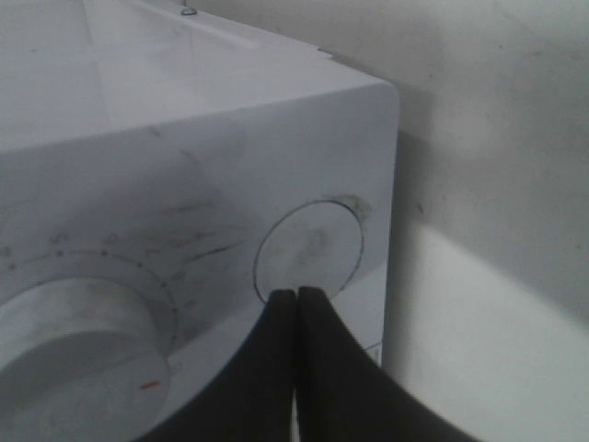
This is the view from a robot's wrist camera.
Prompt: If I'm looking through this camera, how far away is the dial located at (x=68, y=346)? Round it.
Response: approx. 9 cm

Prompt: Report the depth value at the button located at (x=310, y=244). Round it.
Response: approx. 13 cm

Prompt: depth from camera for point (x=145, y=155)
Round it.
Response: approx. 9 cm

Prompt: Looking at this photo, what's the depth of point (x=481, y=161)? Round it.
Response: approx. 13 cm

